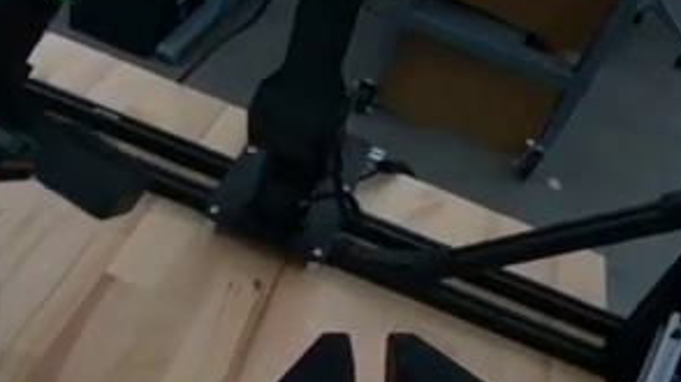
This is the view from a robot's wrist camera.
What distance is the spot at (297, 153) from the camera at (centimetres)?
Approximately 67.9cm.
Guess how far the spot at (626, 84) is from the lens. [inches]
The spot at (626, 84) sits about 123.2in away.
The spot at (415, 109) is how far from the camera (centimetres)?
Estimated at 254.0cm.
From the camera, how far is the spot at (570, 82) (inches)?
Close to 91.0in.
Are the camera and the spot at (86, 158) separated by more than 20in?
no
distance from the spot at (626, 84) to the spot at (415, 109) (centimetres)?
Straight line: 109.7cm.
